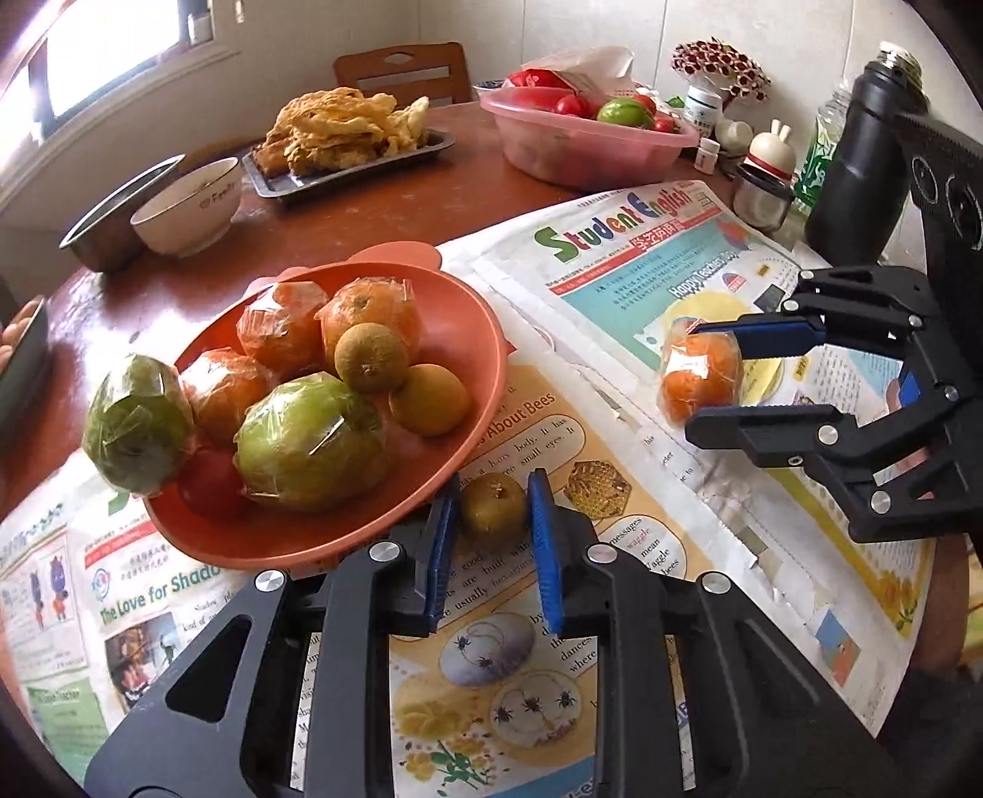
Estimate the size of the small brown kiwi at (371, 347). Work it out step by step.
Real span: about 2.2 cm
Opposite edges: (371, 323), (371, 392)
Span in pixels = 392 - 323 = 69 px
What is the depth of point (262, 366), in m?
0.13
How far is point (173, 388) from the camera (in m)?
0.09
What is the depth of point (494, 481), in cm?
11.1
